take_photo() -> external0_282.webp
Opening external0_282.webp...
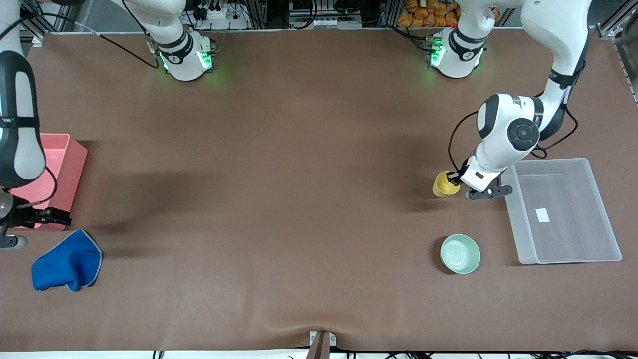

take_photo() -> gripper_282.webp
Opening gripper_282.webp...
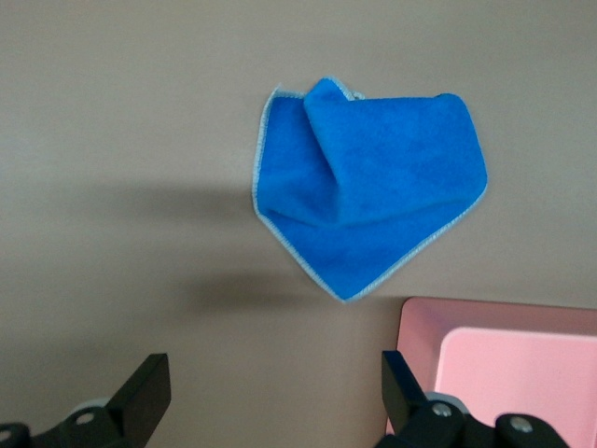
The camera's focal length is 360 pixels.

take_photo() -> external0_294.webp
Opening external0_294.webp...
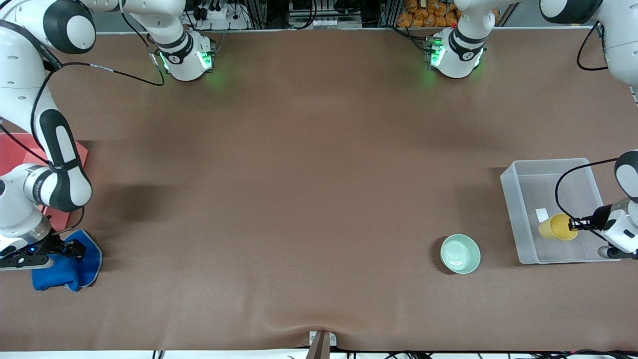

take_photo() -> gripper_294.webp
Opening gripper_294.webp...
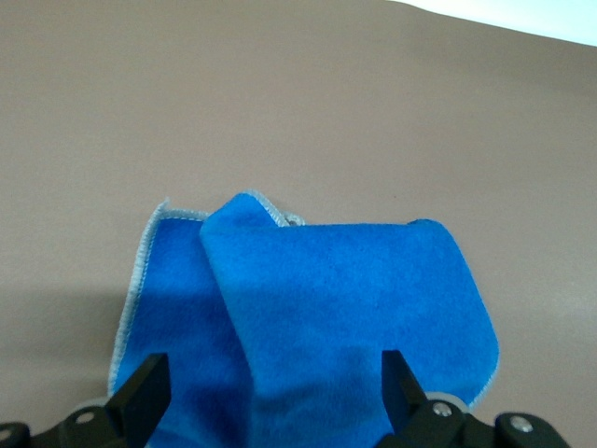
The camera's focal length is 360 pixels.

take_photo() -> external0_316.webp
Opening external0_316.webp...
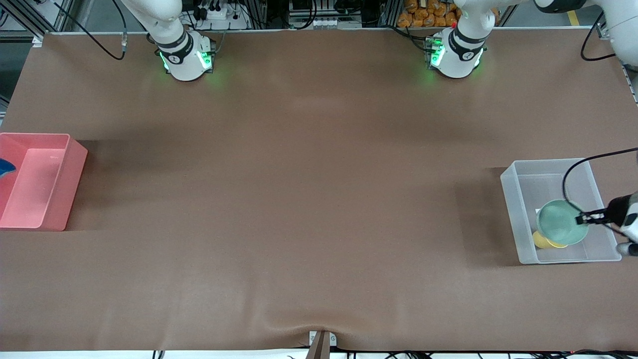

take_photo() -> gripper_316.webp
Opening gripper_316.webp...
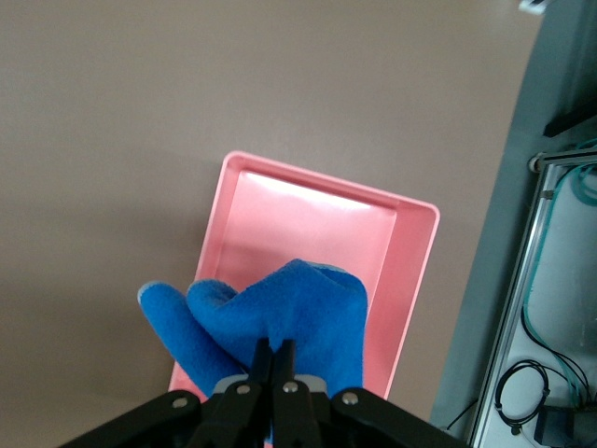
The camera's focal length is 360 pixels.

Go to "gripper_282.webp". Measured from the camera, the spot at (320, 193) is thirty-one centimetres away.
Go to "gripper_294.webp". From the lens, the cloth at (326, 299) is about seventeen centimetres away.
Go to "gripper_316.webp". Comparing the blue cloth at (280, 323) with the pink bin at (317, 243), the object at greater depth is the pink bin.
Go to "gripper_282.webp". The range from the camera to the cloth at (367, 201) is twenty-nine centimetres.
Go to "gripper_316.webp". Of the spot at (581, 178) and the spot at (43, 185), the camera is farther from the spot at (581, 178).
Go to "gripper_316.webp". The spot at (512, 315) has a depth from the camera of one hundred twenty-three centimetres.
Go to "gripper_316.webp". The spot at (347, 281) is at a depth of twenty centimetres.
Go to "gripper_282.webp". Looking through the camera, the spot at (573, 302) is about thirty-five centimetres away.
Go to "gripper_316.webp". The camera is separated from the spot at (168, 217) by forty-seven centimetres.
